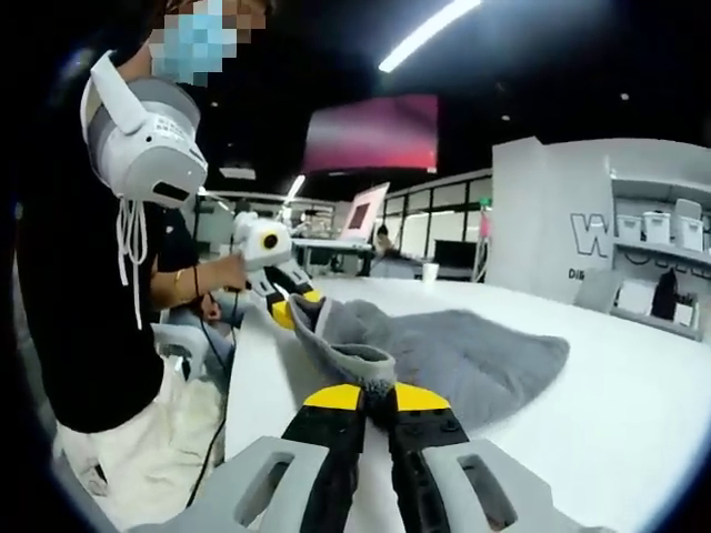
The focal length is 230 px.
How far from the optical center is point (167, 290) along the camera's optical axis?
1.133ft

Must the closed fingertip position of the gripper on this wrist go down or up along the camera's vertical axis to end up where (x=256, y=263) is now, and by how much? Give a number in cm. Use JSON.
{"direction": "up", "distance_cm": 7.3}

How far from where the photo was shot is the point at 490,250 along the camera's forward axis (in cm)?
270.0

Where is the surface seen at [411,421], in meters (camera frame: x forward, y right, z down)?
(0.072, 0.016, 0.052)

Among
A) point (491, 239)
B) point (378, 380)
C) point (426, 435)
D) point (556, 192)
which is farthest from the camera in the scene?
point (491, 239)

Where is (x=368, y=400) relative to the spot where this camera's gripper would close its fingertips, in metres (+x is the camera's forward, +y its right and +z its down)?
(-0.025, -0.011, 0.005)

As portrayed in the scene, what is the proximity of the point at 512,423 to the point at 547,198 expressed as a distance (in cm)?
285.5

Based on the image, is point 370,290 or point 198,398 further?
point 370,290

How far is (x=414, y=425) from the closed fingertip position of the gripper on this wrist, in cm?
5.9

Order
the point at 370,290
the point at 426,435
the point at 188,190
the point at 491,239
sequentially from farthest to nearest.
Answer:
the point at 491,239, the point at 370,290, the point at 188,190, the point at 426,435

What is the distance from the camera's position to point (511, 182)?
238.2 centimetres

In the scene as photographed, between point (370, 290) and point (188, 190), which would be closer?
point (188, 190)

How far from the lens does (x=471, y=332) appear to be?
310mm

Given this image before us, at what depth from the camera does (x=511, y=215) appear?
241.9 centimetres

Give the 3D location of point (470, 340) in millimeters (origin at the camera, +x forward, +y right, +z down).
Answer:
(285, 138, 86)

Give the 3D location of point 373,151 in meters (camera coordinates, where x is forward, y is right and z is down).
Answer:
(0.822, 0.026, -0.483)

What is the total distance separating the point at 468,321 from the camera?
1.185 feet

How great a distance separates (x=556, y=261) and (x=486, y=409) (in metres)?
2.661

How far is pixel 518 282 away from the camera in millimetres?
2360

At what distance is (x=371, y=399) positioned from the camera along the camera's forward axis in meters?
0.103

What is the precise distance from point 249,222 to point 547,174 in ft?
9.824

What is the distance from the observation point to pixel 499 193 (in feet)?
8.381

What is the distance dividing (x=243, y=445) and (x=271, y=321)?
0.806 feet

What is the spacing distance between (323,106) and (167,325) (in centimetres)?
108.1

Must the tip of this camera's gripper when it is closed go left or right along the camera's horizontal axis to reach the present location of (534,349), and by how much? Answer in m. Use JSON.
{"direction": "right", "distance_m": 0.213}

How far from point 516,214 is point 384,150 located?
2347 millimetres

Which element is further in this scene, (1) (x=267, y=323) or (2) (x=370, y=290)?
(2) (x=370, y=290)
